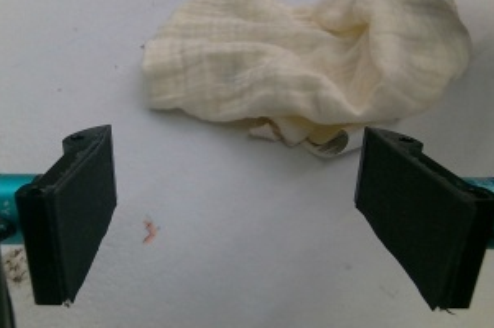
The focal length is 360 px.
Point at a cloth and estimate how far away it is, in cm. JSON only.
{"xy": [338, 64], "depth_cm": 19.9}
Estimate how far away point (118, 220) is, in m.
0.165
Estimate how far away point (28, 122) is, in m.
0.204
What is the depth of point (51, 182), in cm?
7.3
